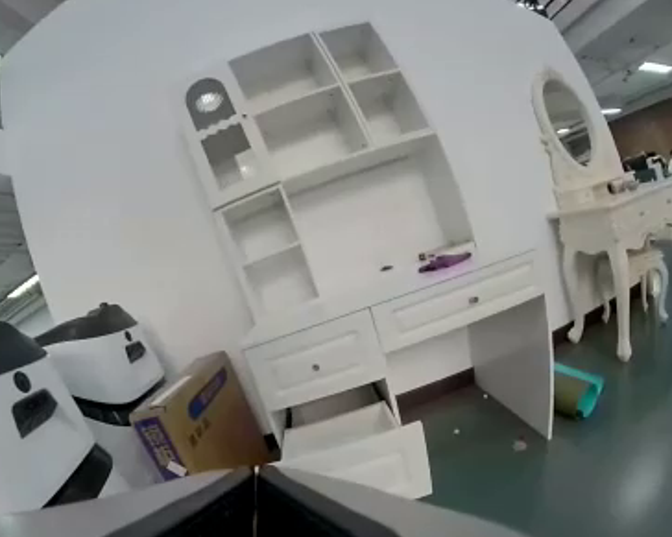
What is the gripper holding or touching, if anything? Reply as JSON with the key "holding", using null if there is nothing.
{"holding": null}
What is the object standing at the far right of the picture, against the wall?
It is a cream-coloured dressing table with an oval mirror.
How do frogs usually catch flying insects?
Frogs usually catch flying insects by flicking out their sticky tongues.
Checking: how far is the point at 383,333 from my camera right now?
Roughly 78.9 centimeters from the viewpoint.
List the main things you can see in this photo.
White desk with shelves, cardboard box, white robots, dressing table, mirror, stool, rolled mat
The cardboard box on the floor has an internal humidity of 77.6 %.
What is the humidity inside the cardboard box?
77.6 %
